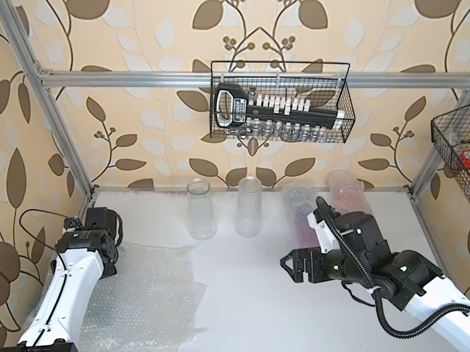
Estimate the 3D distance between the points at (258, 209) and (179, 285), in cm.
31.8
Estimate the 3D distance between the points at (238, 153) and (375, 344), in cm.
69.7
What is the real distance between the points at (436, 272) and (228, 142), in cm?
76.4
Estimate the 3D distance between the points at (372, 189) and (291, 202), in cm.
37.8
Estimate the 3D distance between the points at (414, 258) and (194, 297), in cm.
59.3
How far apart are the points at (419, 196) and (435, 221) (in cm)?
11.4
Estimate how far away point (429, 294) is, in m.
0.48
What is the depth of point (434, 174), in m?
1.18
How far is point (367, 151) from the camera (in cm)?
113.2
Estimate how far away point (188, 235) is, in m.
1.10
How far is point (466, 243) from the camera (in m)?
1.01
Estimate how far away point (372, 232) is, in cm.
55.6
